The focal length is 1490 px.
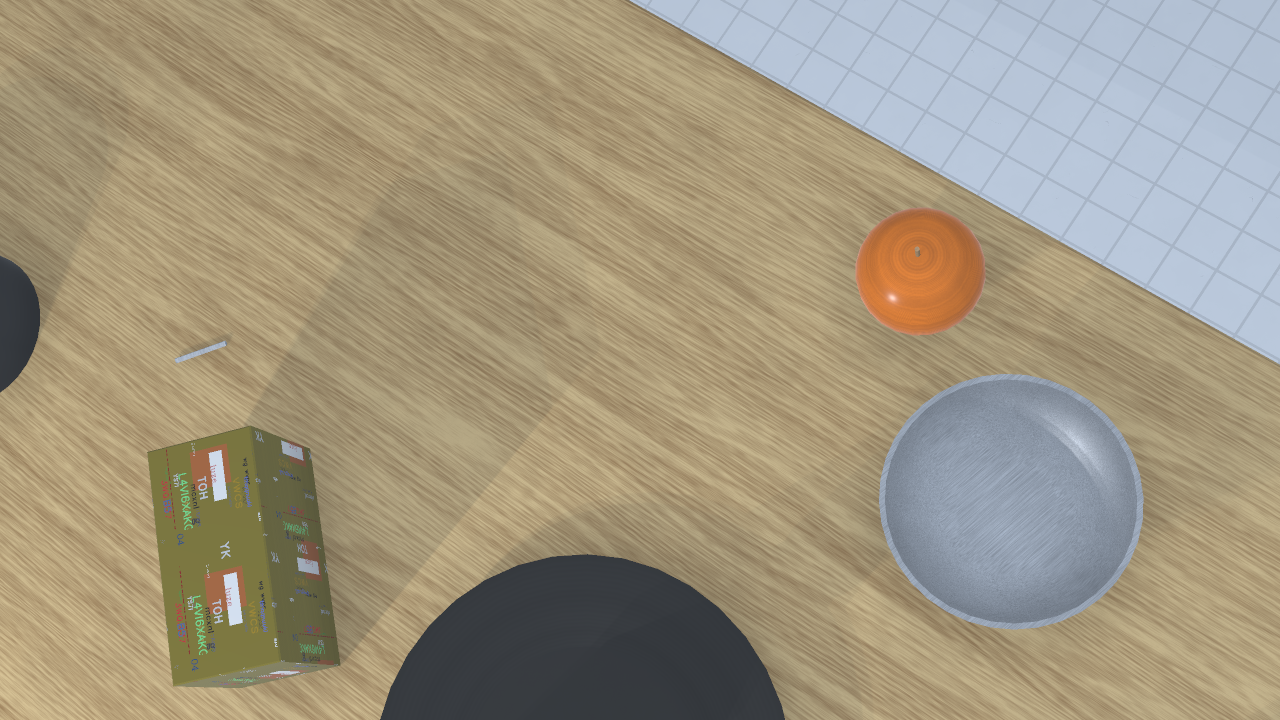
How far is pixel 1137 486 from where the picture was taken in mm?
741

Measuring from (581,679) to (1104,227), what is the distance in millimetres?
1136

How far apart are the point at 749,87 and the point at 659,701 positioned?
0.361m

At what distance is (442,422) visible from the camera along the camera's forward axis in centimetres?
88.1

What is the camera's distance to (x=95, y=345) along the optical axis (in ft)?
3.096

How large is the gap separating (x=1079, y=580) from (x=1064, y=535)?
1.18 inches

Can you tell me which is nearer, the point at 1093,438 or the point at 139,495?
the point at 1093,438

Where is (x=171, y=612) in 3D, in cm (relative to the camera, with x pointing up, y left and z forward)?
(-13.7, 25.4, 80.6)

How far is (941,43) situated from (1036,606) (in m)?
1.207

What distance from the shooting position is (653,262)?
34.43 inches

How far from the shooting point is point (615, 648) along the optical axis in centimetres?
82.4

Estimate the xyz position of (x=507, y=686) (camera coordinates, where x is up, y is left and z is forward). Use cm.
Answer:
(-18.3, 7.4, 83.3)

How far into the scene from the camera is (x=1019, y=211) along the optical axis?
1.771 metres

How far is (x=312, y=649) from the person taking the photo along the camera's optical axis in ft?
2.717

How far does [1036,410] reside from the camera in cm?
78.5

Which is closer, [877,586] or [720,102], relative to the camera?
[877,586]

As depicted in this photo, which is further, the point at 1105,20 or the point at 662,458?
the point at 1105,20
